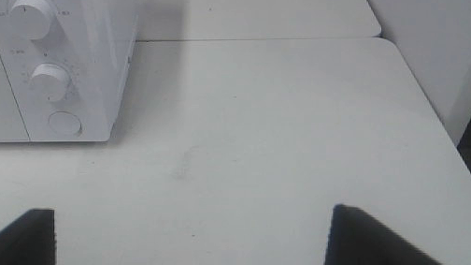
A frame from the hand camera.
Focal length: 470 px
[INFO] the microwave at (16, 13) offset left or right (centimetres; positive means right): -15
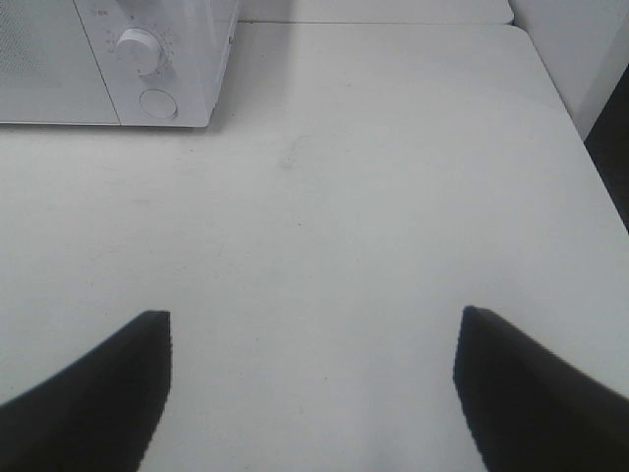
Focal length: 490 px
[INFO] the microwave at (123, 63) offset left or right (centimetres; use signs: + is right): -16
